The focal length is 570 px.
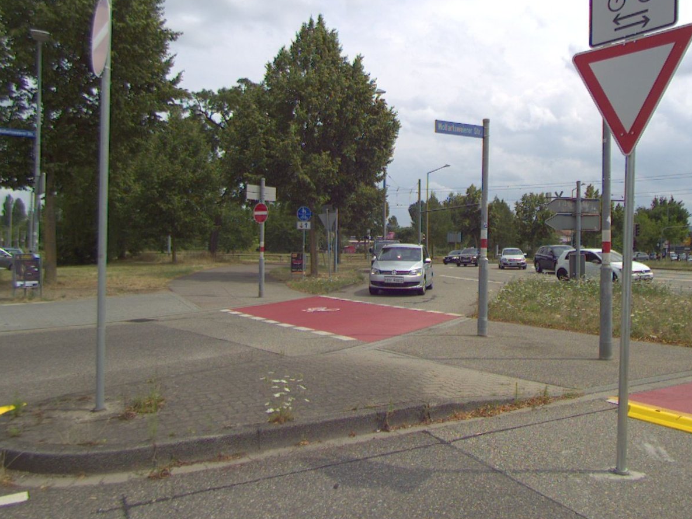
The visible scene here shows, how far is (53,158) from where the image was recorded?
1798 centimetres

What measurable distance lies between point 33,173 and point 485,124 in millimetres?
12597

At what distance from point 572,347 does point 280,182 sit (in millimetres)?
18459

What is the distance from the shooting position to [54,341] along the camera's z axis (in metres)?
8.73

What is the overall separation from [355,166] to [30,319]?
55.1ft

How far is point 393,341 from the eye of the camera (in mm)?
8648

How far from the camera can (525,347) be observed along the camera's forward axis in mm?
8207

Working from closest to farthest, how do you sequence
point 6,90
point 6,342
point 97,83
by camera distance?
point 97,83, point 6,342, point 6,90

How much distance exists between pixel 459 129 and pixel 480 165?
0.73 m

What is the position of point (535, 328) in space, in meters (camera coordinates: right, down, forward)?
(3.31, 1.15, 9.93)

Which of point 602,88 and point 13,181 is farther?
point 13,181

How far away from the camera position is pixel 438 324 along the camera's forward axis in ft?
34.6

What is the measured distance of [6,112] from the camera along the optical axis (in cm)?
1742

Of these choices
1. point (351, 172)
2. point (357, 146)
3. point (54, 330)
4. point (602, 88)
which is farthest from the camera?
point (351, 172)

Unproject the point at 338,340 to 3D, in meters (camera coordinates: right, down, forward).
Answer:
(-0.09, 1.17, 8.78)

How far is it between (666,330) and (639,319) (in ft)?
3.04

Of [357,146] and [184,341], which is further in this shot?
[357,146]

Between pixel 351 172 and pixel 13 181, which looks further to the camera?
pixel 351 172

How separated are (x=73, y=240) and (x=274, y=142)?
24.5 meters

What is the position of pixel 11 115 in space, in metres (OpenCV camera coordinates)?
(-9.72, -4.04, 17.20)

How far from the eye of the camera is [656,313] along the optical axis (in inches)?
422

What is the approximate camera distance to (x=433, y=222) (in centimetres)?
7664

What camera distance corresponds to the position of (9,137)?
18.1m
